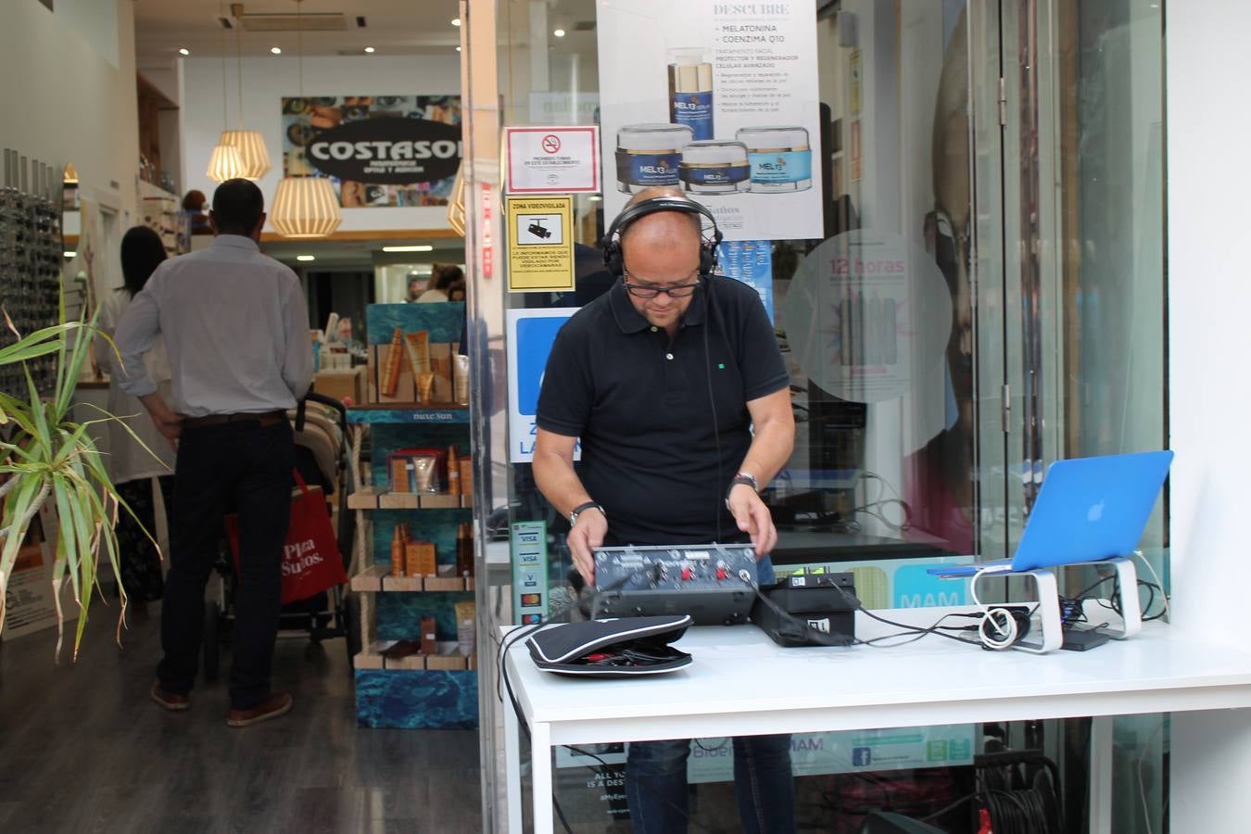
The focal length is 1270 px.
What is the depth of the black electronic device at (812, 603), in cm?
216.0
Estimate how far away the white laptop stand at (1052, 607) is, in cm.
211.1
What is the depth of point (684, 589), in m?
2.175
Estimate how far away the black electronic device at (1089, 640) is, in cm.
217.0
